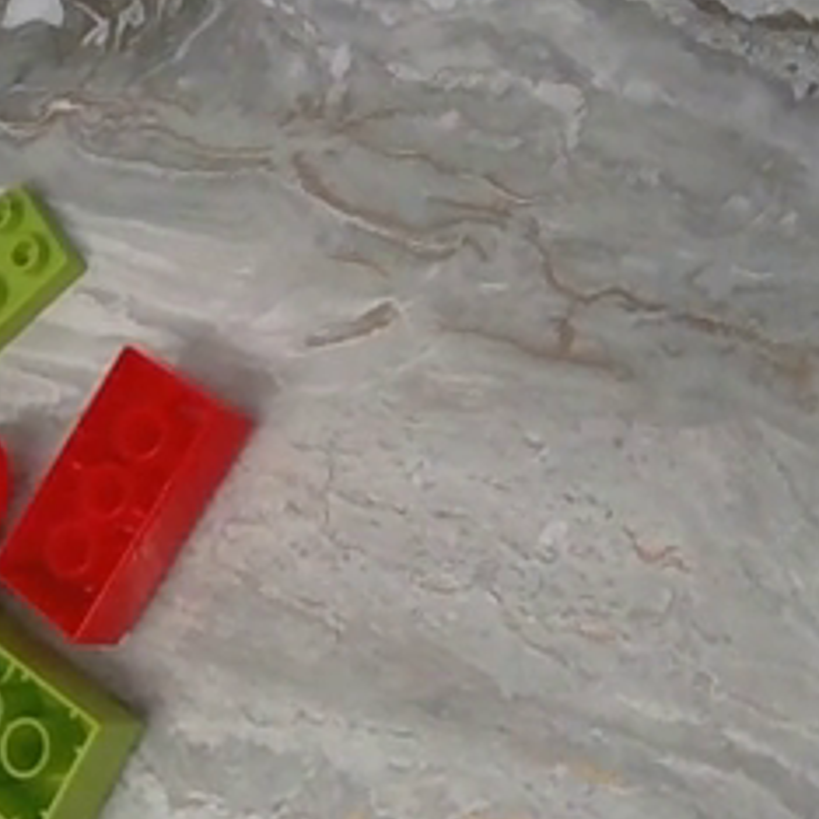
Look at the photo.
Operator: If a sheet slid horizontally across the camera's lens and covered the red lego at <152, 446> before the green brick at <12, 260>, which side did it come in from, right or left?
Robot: Right
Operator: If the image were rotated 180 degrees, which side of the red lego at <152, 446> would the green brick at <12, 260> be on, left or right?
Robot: Right
